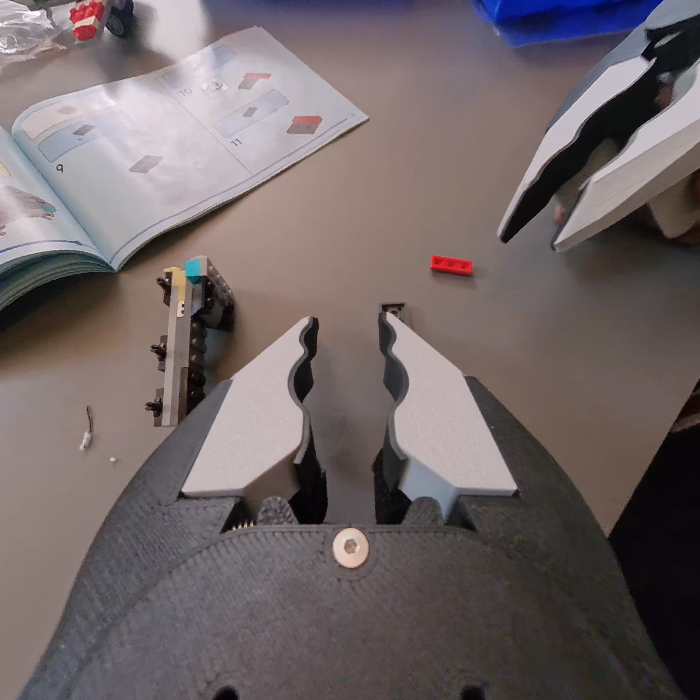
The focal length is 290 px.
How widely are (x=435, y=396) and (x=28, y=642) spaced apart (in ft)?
0.611

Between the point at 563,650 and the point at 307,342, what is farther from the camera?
the point at 307,342

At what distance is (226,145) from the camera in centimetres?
19.6

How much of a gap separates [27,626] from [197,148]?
256 millimetres

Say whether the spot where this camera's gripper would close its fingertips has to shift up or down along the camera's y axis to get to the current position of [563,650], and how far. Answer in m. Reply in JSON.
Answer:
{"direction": "down", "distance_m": 0.057}

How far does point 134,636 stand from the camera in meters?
0.041

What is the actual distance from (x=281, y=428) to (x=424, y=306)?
0.121m

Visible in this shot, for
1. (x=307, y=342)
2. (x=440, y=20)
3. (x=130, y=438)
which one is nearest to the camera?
(x=307, y=342)

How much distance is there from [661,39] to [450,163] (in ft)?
0.334

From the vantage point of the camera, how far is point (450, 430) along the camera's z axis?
0.076 meters

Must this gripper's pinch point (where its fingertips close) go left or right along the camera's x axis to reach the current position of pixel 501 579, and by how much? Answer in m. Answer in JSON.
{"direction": "right", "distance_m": 0.024}

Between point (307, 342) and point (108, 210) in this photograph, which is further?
point (108, 210)

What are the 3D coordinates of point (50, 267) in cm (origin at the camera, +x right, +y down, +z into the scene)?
(-14.5, -4.0, 14.2)

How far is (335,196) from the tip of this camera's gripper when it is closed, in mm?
92

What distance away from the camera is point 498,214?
0.192m

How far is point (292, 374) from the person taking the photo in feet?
0.313

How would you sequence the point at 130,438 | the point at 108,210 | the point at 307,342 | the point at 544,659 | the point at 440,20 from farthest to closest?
the point at 440,20 → the point at 108,210 → the point at 130,438 → the point at 307,342 → the point at 544,659

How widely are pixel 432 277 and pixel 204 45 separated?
254mm

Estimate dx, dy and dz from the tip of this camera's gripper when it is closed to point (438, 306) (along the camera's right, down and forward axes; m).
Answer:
(0.051, -0.009, 0.018)

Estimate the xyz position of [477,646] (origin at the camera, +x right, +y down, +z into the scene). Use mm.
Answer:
(17, 41, 40)

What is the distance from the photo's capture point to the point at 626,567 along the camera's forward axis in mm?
141

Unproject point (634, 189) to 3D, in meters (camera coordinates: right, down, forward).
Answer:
(0.106, -0.060, 0.109)

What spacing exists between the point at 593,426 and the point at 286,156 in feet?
0.800

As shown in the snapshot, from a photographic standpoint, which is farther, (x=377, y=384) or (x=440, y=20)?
(x=440, y=20)

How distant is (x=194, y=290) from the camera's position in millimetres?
136

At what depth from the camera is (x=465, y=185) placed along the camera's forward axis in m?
0.198

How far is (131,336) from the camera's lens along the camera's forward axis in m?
0.156
